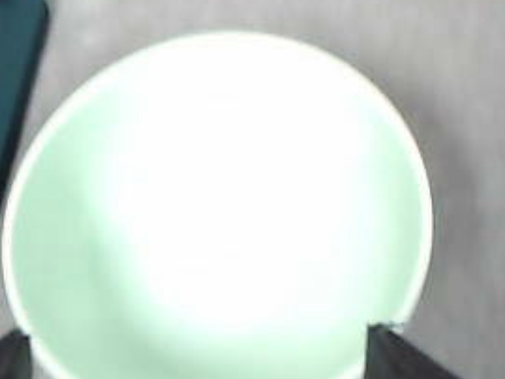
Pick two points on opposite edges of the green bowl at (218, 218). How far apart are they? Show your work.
Actual size ~ 13.6 cm
Edges: (2, 235), (430, 235)
Apparent size = 430 - 2 = 428 px
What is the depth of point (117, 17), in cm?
38.0
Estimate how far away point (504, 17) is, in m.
0.341
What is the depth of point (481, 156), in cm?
31.6
